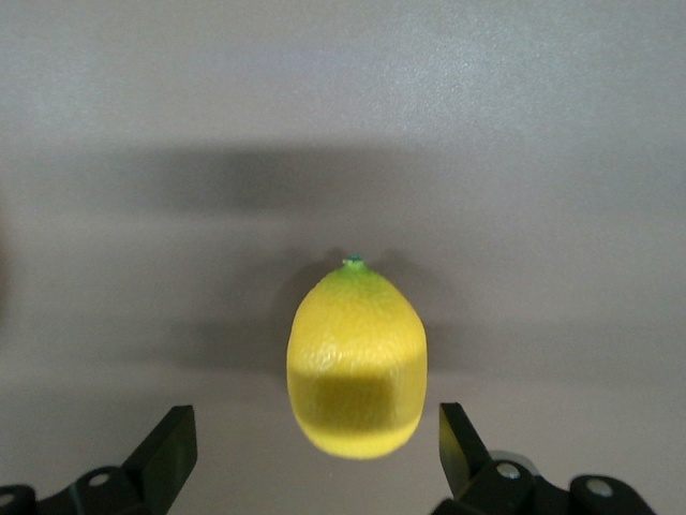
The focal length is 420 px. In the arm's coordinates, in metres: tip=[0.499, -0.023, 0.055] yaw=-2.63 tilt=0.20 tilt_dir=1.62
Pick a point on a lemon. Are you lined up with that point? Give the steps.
Lemon: at (356, 358)
Where the gripper would land: (318, 406)
Error right in the image ≈ 0.014 m
Error up in the image ≈ 0.022 m
Image right, in the arm's axes = (cos(yaw), sin(yaw)) = (cos(-2.63), sin(-2.63)) = (-0.872, -0.490)
Image up, in the arm's axes = (-sin(yaw), cos(yaw)) = (0.490, -0.872)
Move = error right · image right + error up · image up = 0.014 · (-0.872, -0.490) + 0.022 · (0.490, -0.872) = (-0.001, -0.026) m
Goal = tip + move = (0.499, -0.023) + (-0.001, -0.026) = (0.498, -0.049) m
Length of the move = √((-0.001)² + (-0.026)²) = 0.026 m
Lined up (within 0.02 m)? 0.026 ≥ 0.02, so no
